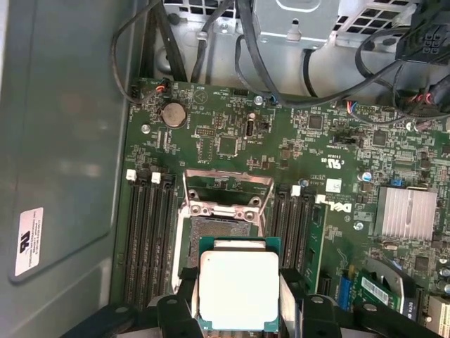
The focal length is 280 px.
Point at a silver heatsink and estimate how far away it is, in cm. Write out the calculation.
Location: (405, 213)
Endpoints: (377, 210), (434, 217)
Apparent size = sqrt((434 - 377)^2 + (217 - 210)^2) = 57 px
Real size: about 4.6 cm
Depth = focal length * real size / apparent size = 280 * 4.6 / 57 = 22.6 cm
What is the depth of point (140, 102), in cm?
22.8
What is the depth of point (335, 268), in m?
0.248
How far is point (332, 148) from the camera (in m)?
0.246
